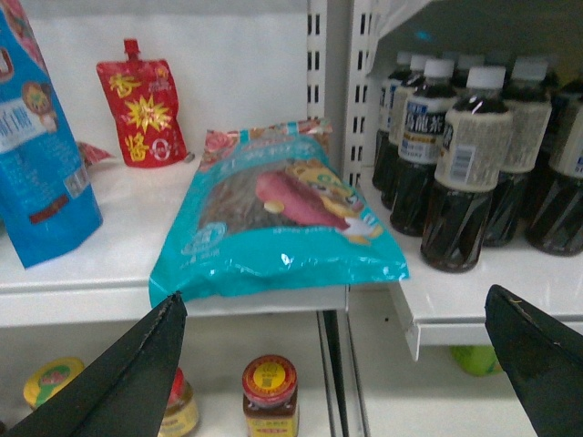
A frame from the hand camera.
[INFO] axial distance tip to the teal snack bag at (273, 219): 8.0 inches
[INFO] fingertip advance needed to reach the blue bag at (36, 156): 9.5 inches
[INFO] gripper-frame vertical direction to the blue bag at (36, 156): down
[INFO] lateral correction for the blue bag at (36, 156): left by 9.6 inches
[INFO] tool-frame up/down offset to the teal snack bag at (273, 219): down by 3.5 inches
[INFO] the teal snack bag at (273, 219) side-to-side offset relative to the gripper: left by 1.2 inches
